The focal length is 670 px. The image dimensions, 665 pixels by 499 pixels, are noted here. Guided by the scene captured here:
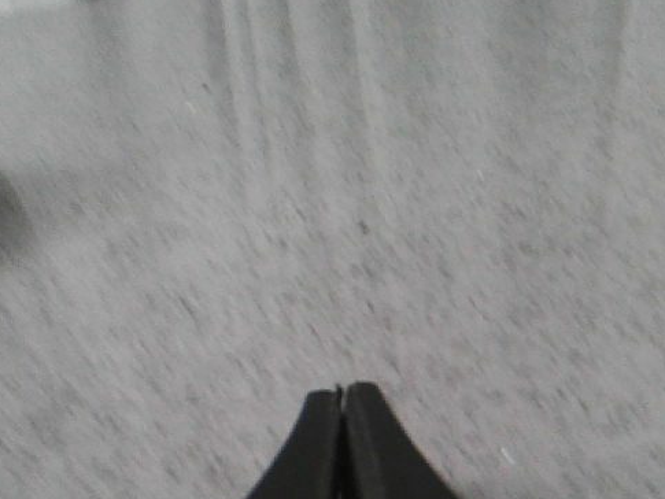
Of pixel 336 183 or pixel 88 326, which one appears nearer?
pixel 88 326

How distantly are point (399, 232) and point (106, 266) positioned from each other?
10.9 centimetres

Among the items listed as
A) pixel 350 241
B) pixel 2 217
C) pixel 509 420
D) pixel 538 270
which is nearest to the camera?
pixel 509 420

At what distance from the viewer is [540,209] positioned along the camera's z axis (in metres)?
0.24

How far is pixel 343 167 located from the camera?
285mm

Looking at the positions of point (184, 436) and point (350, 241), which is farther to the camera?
point (350, 241)

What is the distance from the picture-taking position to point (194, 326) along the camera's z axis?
8.43 inches

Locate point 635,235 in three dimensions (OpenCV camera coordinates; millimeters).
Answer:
(99, -5, 218)

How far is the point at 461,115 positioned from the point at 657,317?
0.15 m

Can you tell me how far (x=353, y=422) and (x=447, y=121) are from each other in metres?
0.23

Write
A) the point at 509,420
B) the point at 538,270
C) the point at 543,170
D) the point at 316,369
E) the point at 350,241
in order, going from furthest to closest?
the point at 543,170 → the point at 350,241 → the point at 538,270 → the point at 316,369 → the point at 509,420

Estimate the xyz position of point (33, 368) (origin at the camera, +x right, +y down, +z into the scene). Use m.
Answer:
(-0.092, 0.037, 0.210)

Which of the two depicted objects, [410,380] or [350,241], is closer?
[410,380]

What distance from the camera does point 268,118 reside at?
1.109 ft

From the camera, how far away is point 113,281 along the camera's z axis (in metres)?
0.24

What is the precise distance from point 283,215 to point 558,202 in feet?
0.34

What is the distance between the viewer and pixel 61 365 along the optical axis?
0.685 ft

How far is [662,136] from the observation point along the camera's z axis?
0.27 meters

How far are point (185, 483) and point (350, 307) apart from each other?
2.83 inches

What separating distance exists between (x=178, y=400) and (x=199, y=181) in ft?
0.42

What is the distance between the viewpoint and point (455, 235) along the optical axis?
233mm

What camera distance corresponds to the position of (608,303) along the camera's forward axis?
0.19 metres

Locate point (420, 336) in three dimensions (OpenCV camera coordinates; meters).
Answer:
(0.026, 0.025, 0.195)
